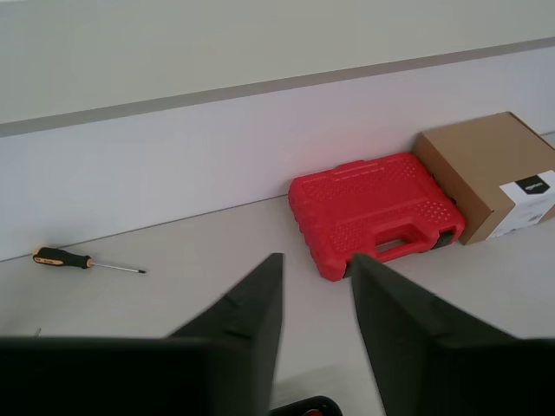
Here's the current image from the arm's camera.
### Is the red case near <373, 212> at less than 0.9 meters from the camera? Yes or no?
Yes

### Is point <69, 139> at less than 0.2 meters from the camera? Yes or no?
No

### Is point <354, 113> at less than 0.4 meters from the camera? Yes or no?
No

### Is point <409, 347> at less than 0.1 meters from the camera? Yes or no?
Yes

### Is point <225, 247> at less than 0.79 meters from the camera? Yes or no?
Yes

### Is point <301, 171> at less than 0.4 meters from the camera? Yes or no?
No

